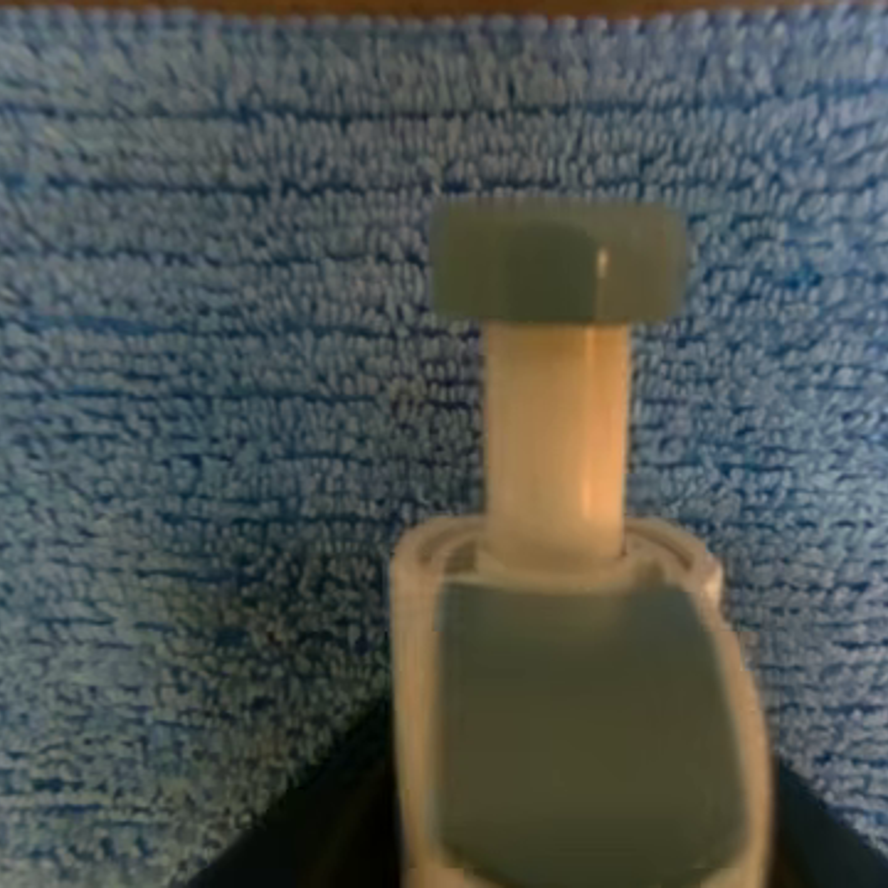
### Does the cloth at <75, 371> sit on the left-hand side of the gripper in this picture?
Yes

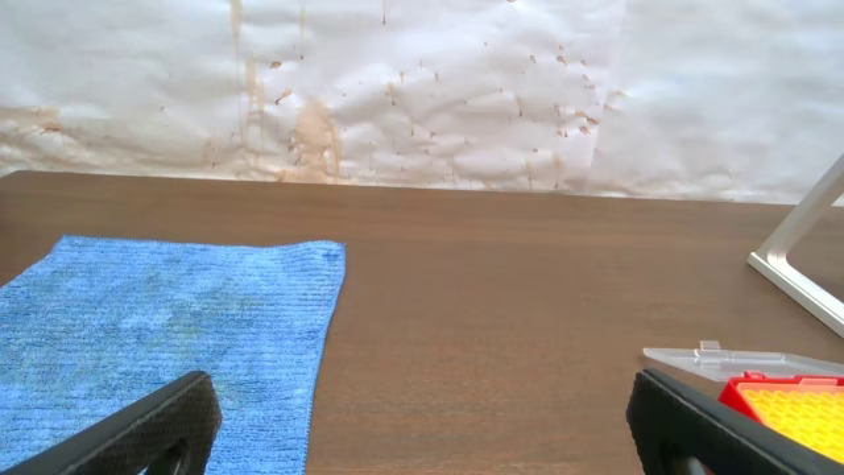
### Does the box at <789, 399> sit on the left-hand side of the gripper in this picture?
No

